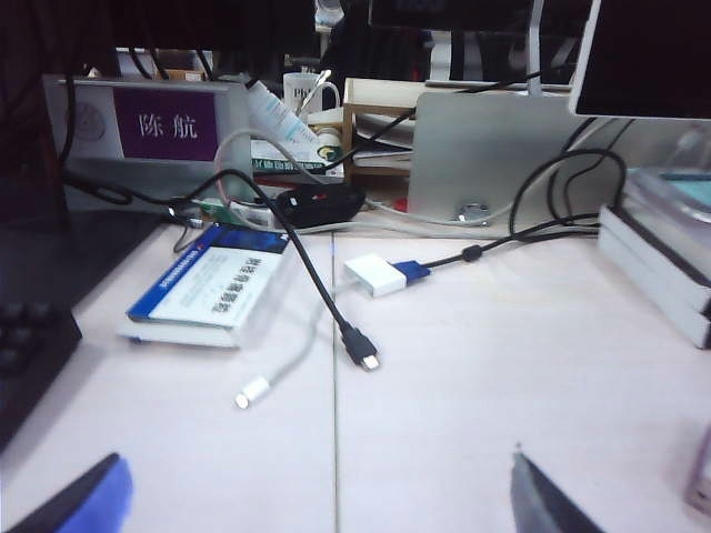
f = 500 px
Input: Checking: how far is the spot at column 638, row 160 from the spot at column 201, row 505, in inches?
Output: about 22.7 in
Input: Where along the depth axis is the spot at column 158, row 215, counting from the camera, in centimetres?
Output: about 60.2 cm
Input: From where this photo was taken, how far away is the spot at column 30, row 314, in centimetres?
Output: about 36.1 cm
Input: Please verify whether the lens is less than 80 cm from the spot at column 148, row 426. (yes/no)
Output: yes
